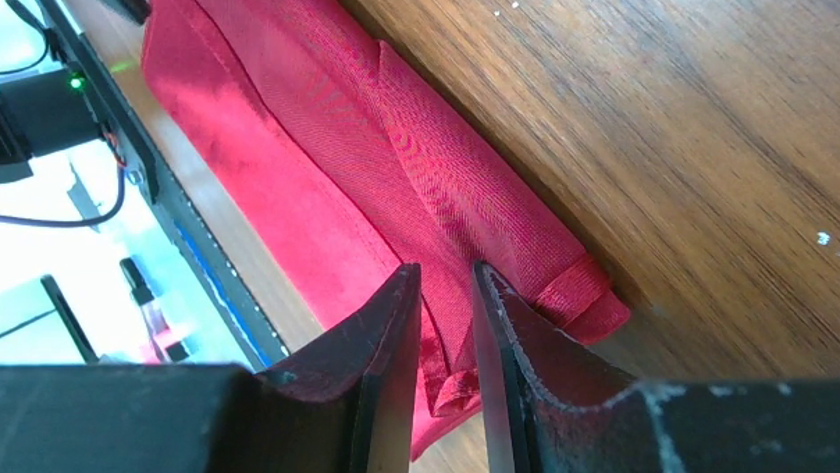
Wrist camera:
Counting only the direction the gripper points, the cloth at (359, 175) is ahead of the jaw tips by 4.0 centimeters.
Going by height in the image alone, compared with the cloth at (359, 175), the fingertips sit lower.
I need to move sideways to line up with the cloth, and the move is 2.9 centimeters left.
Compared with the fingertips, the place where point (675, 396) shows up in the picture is lower.
